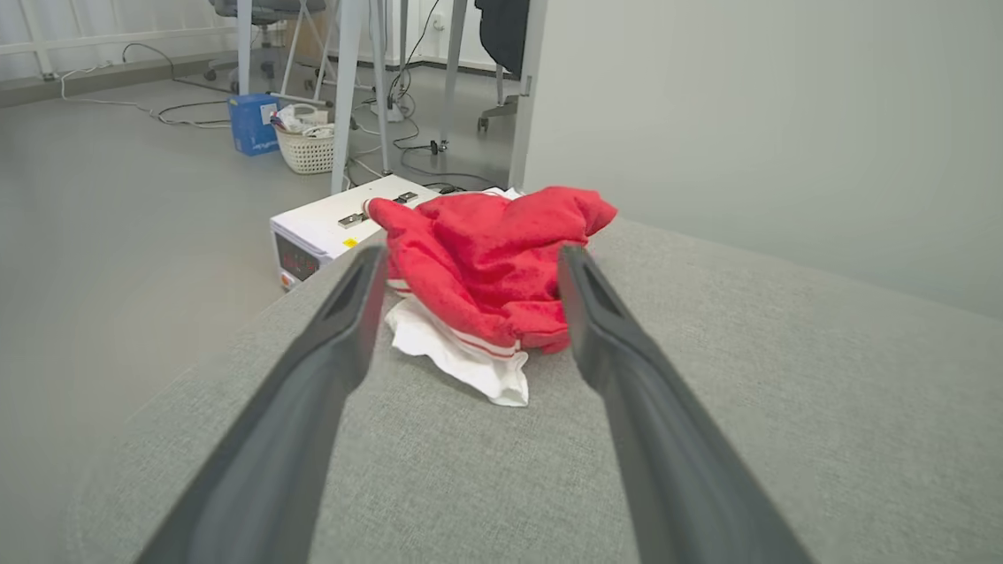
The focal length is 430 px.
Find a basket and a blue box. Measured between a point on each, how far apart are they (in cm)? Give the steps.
Basket: at (306, 151), depth ≈ 141.6 cm
Blue box: at (251, 107), depth ≈ 150.9 cm
Gap across the image ≈ 28.7 cm
Depth gap = 150.9 − 141.6 = 9.3 cm
Straight-line distance = √(gap across the image² + depth gap²) = √(28.7² + 9.3²) = 30.2 cm
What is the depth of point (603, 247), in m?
0.427
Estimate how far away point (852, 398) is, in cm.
26.7
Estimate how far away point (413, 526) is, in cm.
21.1
